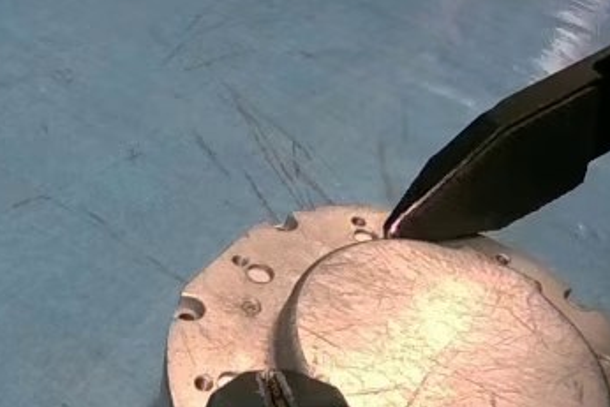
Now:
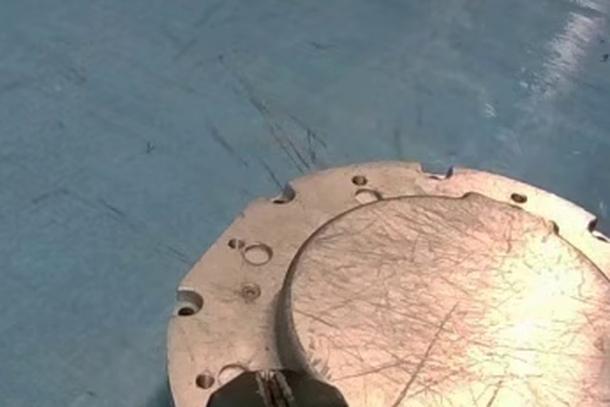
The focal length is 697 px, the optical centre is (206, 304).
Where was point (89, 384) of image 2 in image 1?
[62, 397]
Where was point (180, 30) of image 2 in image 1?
[169, 34]
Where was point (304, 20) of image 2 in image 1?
[293, 27]
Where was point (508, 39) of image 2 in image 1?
[496, 54]
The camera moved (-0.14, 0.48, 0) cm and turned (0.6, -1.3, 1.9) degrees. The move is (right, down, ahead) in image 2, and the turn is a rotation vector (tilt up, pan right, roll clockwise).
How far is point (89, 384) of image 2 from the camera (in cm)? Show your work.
Same point in image 1: (62, 397)
Lens distortion: small
With the camera's turn undone = (62, 397) rotated by (-0.6, 1.3, -1.9) degrees = (81, 408)
Parallax in y = 408 - 384 = 24 px
Pixels from centre = 408 - 304 = 104 px
Depth = (focal length · move down - pixels from centre · move ahead) / parallax = (697 · 0.48 - 104 · 0) / 24 = (334.56 - 0) / 24 = 334.56 / 24 = 13.9 cm
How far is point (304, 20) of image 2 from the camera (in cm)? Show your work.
Same point in image 1: (293, 27)
Lens distortion: small
With the camera's turn undone = (293, 27) rotated by (-0.6, 1.3, -1.9) degrees = (300, 32)
Parallax in y = 32 - 20 = 12 px
Pixels from centre = 32 - 304 = -272 px
Depth = (focal length · move down - pixels from centre · move ahead) / parallax = (697 · 0.48 - (-272) · 0) / 12 = (334.56 - 0) / 12 = 334.56 / 12 = 27.9 cm
